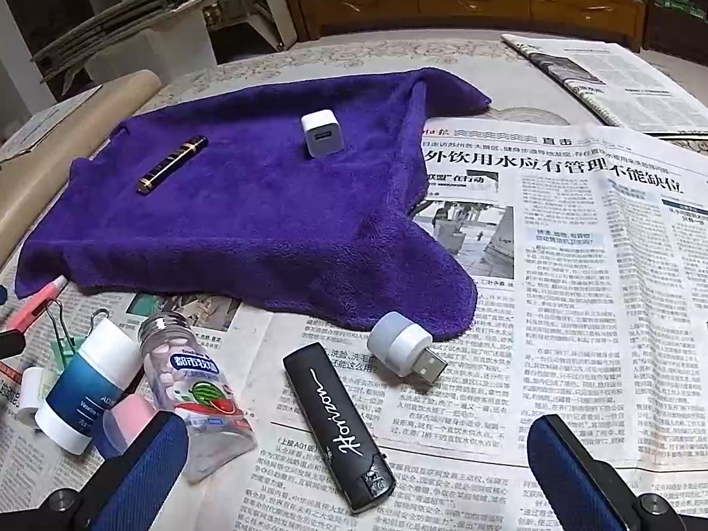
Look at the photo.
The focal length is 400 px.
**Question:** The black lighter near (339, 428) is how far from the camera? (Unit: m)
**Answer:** 0.160

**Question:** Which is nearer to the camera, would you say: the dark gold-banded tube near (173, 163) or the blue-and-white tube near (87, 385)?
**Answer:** blue-and-white tube

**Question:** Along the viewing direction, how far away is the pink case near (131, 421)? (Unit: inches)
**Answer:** 6.6

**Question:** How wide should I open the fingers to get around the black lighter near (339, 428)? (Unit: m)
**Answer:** 0.022

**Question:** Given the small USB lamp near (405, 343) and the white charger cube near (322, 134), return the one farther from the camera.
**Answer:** white charger cube

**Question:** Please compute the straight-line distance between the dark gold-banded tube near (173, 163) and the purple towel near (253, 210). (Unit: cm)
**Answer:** 13.1

